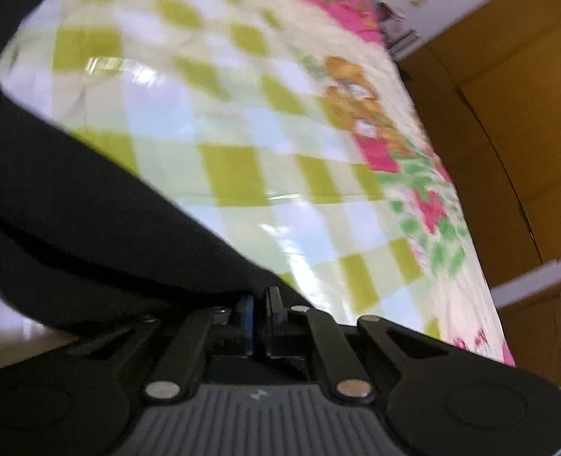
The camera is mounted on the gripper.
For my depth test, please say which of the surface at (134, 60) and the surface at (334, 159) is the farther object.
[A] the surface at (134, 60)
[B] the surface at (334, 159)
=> B
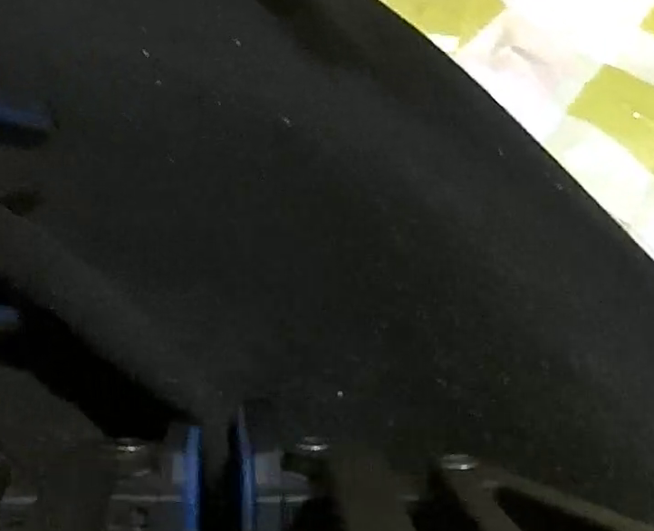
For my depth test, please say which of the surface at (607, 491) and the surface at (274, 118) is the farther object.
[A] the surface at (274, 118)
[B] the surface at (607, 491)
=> A
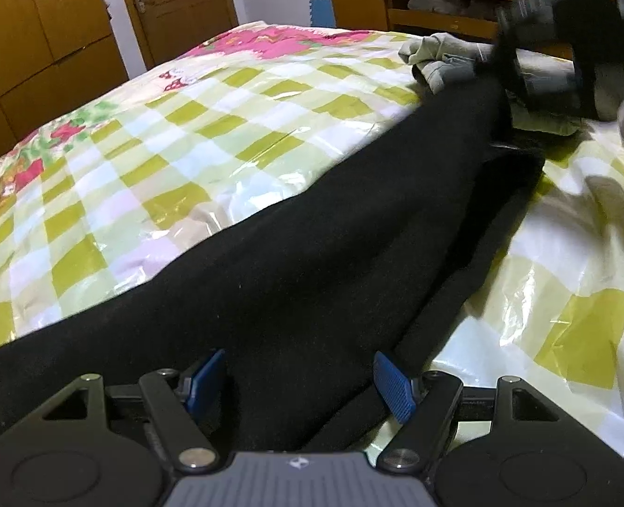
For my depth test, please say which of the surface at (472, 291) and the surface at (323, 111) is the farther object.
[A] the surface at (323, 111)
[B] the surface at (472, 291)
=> A
